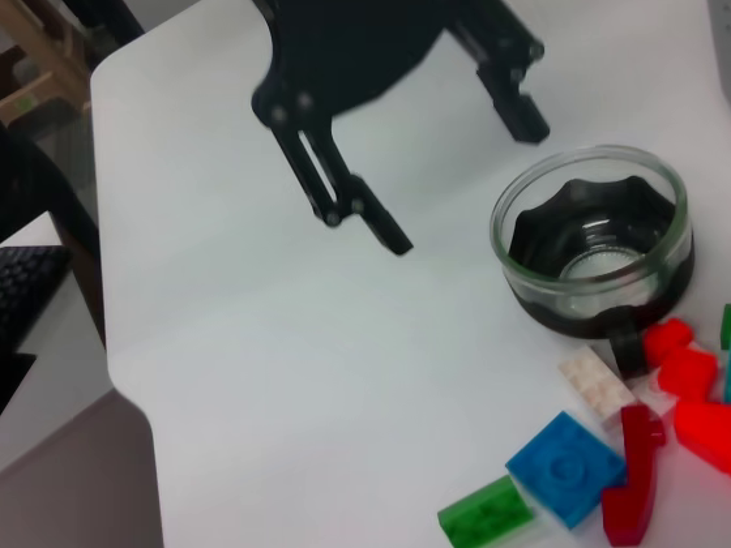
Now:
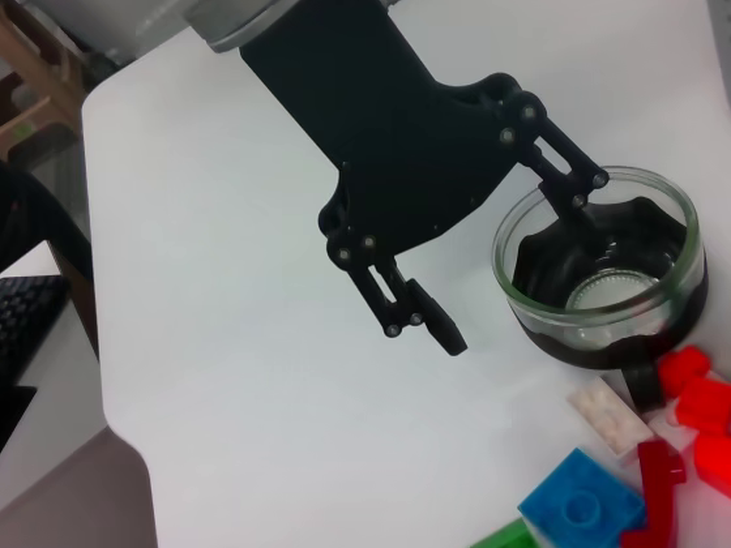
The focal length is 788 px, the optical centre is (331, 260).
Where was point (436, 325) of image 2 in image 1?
moved
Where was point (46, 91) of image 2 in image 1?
[48, 66]
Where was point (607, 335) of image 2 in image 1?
[596, 305]
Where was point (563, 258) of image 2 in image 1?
[557, 234]
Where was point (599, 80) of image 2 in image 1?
[600, 65]
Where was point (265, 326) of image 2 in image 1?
[267, 294]
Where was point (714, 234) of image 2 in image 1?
[703, 215]
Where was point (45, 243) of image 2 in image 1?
[47, 214]
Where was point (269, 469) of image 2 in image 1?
[268, 427]
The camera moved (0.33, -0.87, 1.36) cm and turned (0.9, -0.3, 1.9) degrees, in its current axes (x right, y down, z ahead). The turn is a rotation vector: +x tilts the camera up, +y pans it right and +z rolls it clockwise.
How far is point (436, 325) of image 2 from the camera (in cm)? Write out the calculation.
Match in image 1: it moved, so can't triangulate
Depth by eye ≈ 30.9 cm
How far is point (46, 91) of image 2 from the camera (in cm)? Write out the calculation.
Match in image 1: (48, 66)
Lens distortion: small
Without the rotation = (48, 66) rotated by (-0.9, 0.3, -1.9) degrees = (48, 89)
Parallax in x = 48 - 46 = 2 px, too small to triangulate
Depth by eye ≈ 286.9 cm
